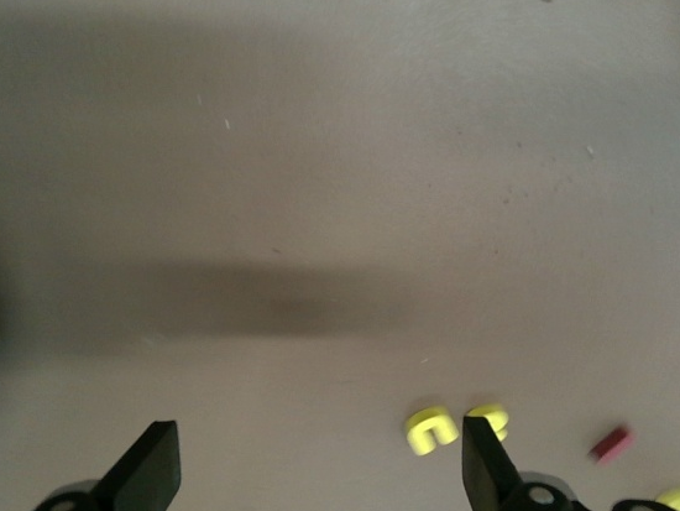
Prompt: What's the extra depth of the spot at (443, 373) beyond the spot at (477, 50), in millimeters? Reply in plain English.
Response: The spot at (443, 373) is farther from the camera than the spot at (477, 50) by 68 mm.

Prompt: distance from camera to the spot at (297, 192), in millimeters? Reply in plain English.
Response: Looking through the camera, the spot at (297, 192) is about 198 mm away.

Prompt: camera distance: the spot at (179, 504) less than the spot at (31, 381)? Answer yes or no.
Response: no

